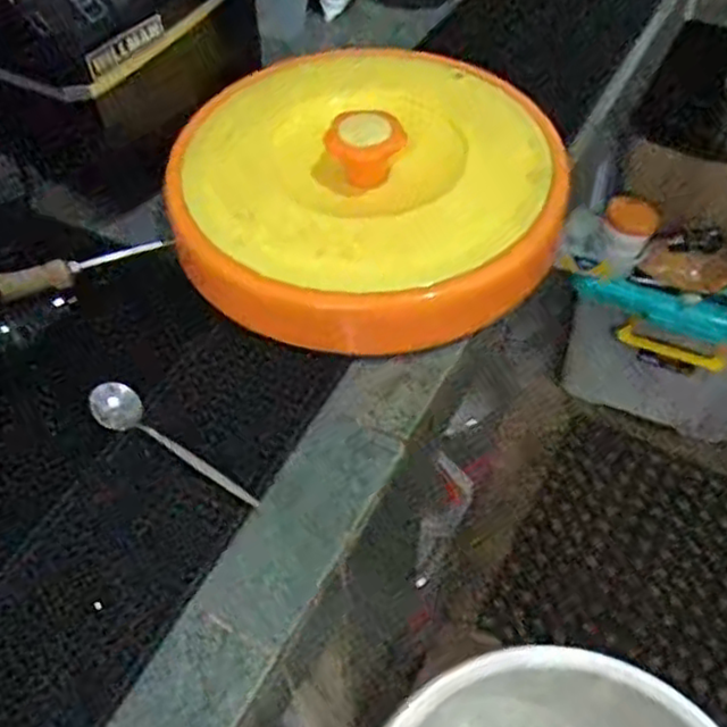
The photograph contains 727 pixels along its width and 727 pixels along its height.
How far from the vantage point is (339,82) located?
0.647m

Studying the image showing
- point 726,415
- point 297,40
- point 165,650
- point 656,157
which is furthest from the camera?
point 726,415

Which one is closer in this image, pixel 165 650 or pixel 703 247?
pixel 165 650

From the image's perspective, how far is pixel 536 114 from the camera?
61.0 cm

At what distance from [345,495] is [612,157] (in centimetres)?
101.9

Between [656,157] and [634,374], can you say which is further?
[634,374]

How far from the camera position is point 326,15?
0.824 m

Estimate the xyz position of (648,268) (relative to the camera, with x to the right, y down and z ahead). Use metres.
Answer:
(0.505, -0.168, 1.374)

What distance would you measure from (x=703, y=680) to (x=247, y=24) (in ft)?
2.049

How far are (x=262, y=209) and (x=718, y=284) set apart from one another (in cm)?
106.6

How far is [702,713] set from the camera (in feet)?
1.784

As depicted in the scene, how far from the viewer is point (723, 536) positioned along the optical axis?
0.593 m

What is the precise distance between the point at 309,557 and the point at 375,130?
11.95 inches

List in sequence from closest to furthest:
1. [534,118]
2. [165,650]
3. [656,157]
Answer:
[165,650]
[534,118]
[656,157]

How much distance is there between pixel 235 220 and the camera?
21.04 inches

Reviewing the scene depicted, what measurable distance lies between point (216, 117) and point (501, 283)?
26.8 cm

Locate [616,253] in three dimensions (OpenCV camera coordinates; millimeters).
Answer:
(448, -194, 1373)

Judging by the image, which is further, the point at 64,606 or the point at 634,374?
the point at 634,374

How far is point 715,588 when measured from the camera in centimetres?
57.1

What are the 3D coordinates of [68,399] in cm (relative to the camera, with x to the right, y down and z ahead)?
(-18.9, 2.3, 49.7)

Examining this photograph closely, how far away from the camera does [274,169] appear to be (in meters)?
0.600

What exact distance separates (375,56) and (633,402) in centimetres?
111.3

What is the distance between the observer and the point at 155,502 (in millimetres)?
467
